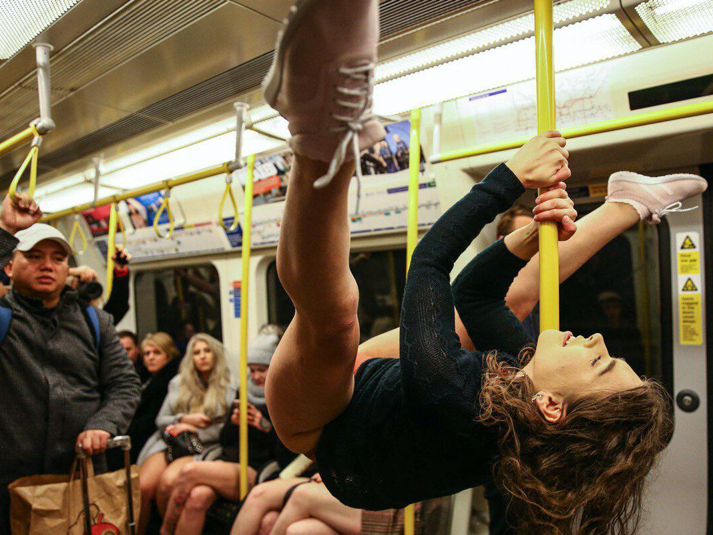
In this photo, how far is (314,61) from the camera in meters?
0.58

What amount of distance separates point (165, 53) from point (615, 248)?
2.38 meters

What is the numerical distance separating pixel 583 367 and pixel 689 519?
2047mm

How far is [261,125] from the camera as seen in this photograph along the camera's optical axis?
2.92 metres

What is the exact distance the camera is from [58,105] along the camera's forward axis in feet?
8.58

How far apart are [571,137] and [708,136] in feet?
2.44

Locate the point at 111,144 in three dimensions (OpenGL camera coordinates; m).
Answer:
(-1.54, 0.77, -3.26)

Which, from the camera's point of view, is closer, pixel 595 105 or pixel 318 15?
pixel 318 15

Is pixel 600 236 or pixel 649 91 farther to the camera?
pixel 649 91

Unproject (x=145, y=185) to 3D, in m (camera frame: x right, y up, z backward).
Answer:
(-1.71, 0.67, -4.22)

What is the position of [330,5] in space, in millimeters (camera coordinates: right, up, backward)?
(-28, 275, -549)

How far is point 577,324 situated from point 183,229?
3.38 metres

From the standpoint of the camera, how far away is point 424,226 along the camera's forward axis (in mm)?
3358

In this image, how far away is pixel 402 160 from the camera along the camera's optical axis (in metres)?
3.38

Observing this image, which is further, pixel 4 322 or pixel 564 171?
pixel 4 322

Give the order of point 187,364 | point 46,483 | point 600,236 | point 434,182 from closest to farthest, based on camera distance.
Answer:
1. point 600,236
2. point 46,483
3. point 434,182
4. point 187,364

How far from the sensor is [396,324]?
3889mm

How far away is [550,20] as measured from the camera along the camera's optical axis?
1.28m

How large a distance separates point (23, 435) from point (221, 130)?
5.88 feet

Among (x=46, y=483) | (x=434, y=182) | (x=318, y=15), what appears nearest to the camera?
(x=318, y=15)

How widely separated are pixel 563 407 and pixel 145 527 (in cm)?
348

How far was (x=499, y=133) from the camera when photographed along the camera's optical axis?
8.52ft

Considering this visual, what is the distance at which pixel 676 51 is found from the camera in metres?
2.14
